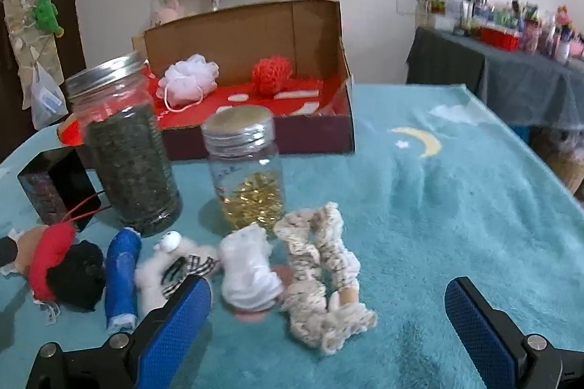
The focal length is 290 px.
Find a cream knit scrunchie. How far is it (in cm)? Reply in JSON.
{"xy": [324, 273], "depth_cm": 14.4}
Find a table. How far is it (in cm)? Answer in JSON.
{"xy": [471, 226], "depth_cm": 18.5}
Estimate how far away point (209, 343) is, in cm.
12.6
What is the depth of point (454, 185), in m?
0.224
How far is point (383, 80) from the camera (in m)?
1.304
